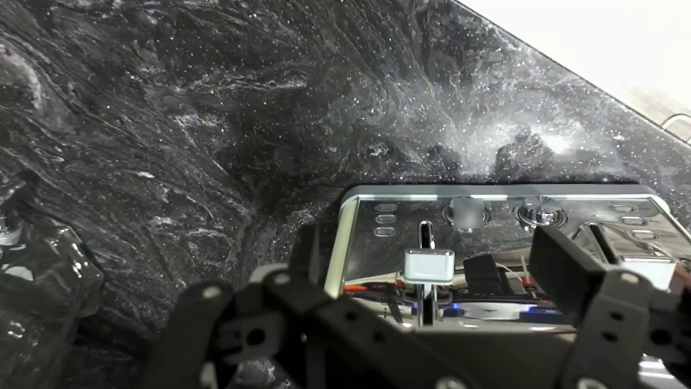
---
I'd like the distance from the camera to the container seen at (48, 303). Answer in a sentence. From where the picture was taken, the container seen at (48, 303) is about 46.8 cm away.
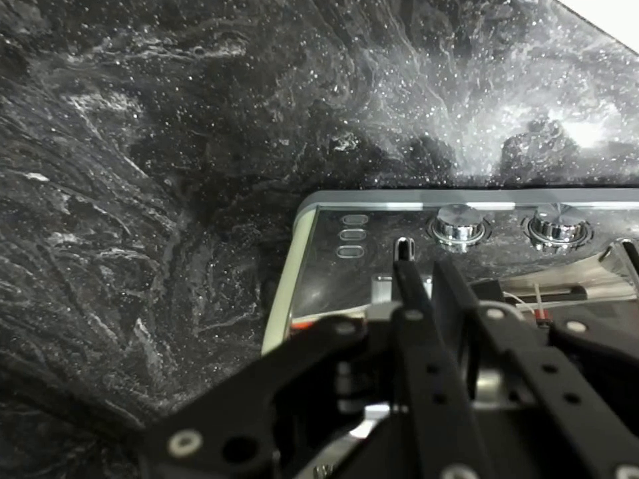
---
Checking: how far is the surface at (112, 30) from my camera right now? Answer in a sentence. The distance between the camera and the surface at (112, 30) comes out to 30.7 cm.
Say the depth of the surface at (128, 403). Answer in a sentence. The surface at (128, 403) lies at roughly 51.3 cm from the camera.
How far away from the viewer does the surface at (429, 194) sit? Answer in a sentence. The photo places the surface at (429, 194) at a depth of 32.1 cm.
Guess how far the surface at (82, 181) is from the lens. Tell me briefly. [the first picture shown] The surface at (82, 181) is at a depth of 41.4 cm.
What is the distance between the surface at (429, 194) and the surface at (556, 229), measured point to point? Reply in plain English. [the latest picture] Straight-line distance, the surface at (429, 194) to the surface at (556, 229): 8.0 cm.
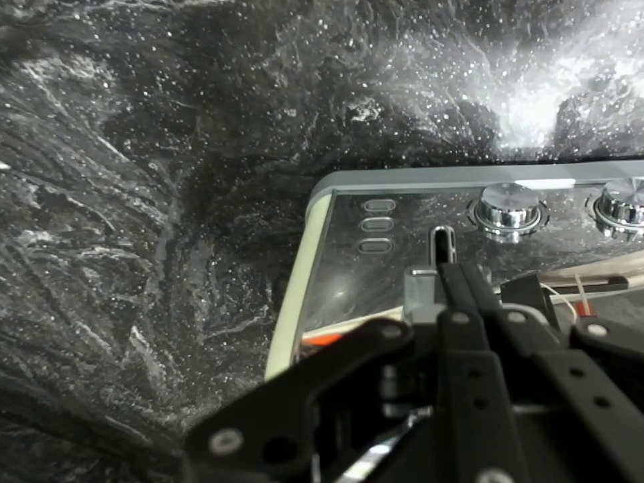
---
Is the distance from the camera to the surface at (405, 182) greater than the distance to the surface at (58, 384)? no
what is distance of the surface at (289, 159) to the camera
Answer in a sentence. Seen from the camera, the surface at (289, 159) lies at a depth of 28.7 cm.
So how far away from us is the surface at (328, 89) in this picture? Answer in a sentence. The distance between the camera and the surface at (328, 89) comes out to 26.2 cm.
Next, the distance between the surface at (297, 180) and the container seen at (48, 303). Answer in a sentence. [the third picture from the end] The distance separating the surface at (297, 180) and the container seen at (48, 303) is roughly 34.9 cm.
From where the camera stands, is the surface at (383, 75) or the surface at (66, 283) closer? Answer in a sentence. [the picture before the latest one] Of the surface at (383, 75) and the surface at (66, 283), the one in front from the camera's view is the surface at (383, 75).
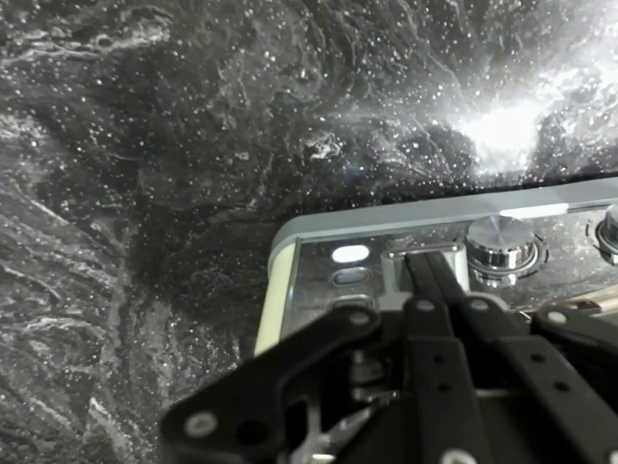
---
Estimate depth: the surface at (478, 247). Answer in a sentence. From where the picture was taken, the surface at (478, 247) is about 19.7 cm away.
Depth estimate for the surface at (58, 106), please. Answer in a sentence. In camera coordinates, the surface at (58, 106) has a depth of 22.8 cm.
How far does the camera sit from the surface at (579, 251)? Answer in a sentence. The camera sees the surface at (579, 251) at a depth of 19.7 cm.
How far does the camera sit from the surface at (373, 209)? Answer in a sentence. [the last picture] The distance between the lens and the surface at (373, 209) is 23.1 cm.
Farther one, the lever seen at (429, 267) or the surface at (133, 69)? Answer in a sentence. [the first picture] Of the lever seen at (429, 267) and the surface at (133, 69), the one farther from the camera is the surface at (133, 69).
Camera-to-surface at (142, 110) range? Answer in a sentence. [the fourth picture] The camera sees the surface at (142, 110) at a depth of 22.5 cm.
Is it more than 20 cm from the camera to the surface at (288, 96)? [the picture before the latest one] yes
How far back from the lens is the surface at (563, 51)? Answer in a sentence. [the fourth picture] The surface at (563, 51) lies at roughly 20.2 cm from the camera.
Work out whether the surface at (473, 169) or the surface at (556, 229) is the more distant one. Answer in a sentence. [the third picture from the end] In terms of distance to the camera, between the surface at (473, 169) and the surface at (556, 229) the larger belongs to the surface at (473, 169).
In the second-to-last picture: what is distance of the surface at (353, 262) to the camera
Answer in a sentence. The camera is separated from the surface at (353, 262) by 22.8 cm.
